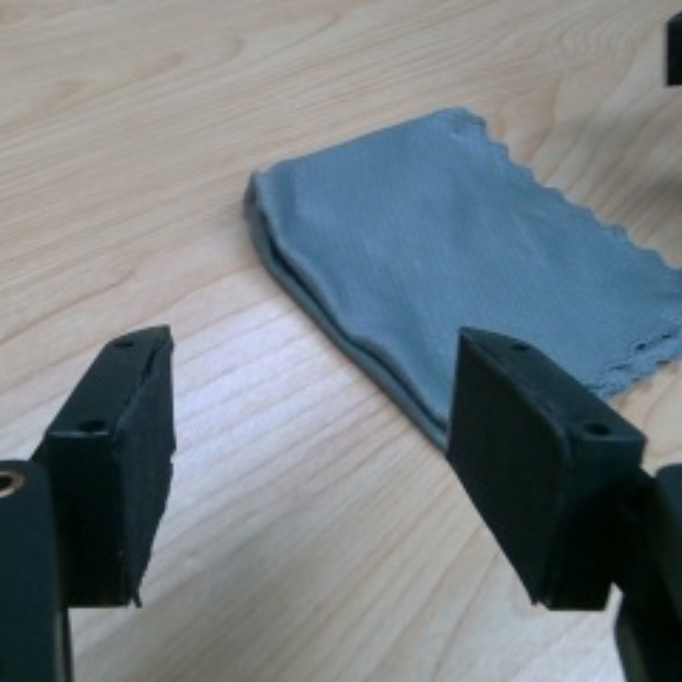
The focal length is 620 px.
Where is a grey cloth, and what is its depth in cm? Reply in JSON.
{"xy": [419, 242], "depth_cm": 20.5}
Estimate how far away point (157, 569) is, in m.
0.13
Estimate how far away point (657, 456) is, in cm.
16.6
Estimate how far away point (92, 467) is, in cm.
7.0
